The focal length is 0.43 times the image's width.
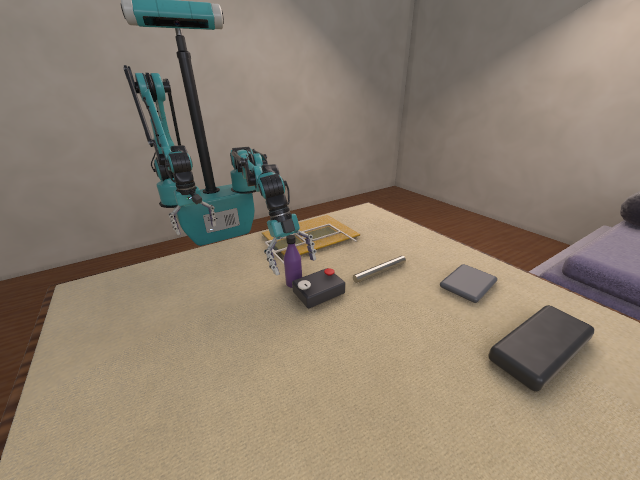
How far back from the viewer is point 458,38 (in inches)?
119.89

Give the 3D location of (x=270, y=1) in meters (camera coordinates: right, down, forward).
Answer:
(-0.447, -2.152, 2.581)

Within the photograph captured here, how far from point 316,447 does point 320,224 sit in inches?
39.05

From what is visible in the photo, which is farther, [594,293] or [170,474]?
[594,293]

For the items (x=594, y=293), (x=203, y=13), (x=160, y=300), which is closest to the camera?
(x=160, y=300)

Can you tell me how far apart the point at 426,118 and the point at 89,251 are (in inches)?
155.29

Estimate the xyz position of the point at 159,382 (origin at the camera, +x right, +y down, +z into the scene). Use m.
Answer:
(-0.387, 0.343, 0.689)

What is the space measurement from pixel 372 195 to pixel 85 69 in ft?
10.429

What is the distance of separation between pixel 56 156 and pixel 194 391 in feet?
8.379

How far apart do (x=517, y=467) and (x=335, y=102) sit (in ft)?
11.298

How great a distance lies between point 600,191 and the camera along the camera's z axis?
240.9 cm

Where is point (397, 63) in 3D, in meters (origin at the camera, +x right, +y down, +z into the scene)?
(0.964, -2.195, 3.558)

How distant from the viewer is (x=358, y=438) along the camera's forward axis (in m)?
0.571

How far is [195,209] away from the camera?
1.433m

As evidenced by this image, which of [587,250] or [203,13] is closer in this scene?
[203,13]

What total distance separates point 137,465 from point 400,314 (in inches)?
27.92

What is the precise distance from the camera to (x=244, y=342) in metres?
0.793

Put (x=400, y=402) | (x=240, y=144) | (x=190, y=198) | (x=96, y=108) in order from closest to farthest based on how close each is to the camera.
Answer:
(x=400, y=402) < (x=190, y=198) < (x=96, y=108) < (x=240, y=144)

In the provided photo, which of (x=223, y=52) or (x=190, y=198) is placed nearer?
(x=190, y=198)

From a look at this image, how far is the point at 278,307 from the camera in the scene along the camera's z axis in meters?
0.917

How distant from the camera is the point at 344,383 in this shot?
0.678 m

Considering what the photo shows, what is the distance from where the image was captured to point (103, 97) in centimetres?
223.7

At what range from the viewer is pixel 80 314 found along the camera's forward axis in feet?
2.969
